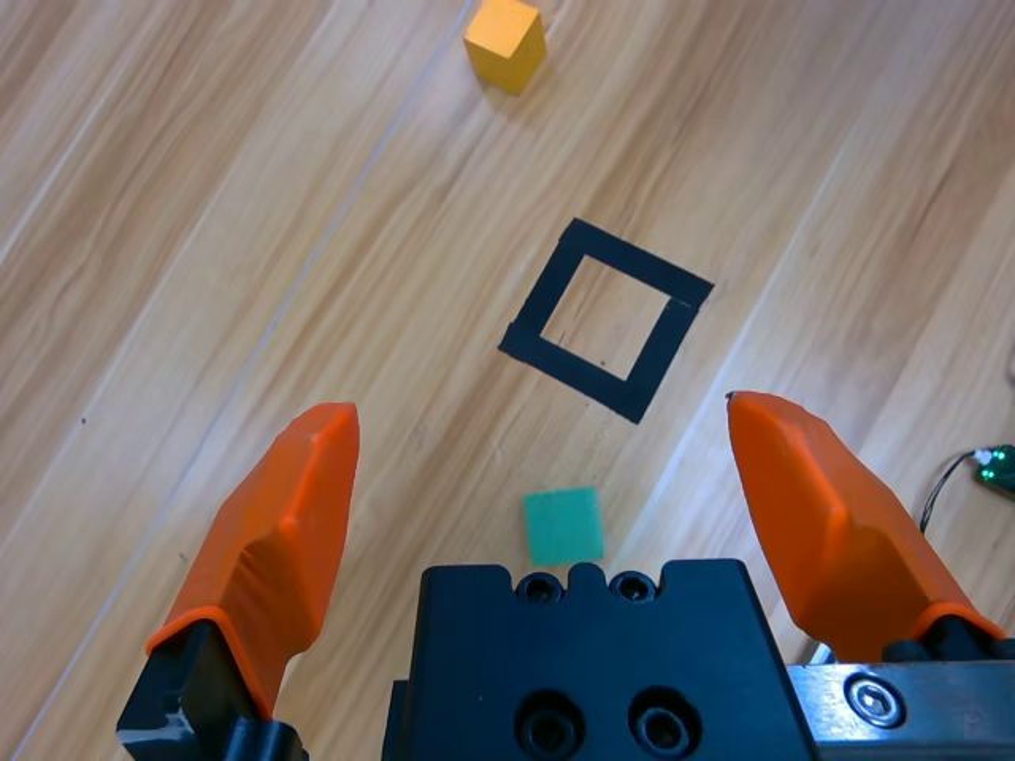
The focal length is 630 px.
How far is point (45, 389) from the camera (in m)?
0.472
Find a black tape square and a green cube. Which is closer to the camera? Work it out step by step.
Black tape square: at (628, 397), depth ≈ 39.1 cm
Green cube: at (562, 519), depth ≈ 34.6 cm
Compare the depths: 34.6 < 39.1
Closer: green cube
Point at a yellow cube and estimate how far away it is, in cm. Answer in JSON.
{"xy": [505, 43], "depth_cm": 40.3}
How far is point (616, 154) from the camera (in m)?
0.420
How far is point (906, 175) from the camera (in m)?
0.383
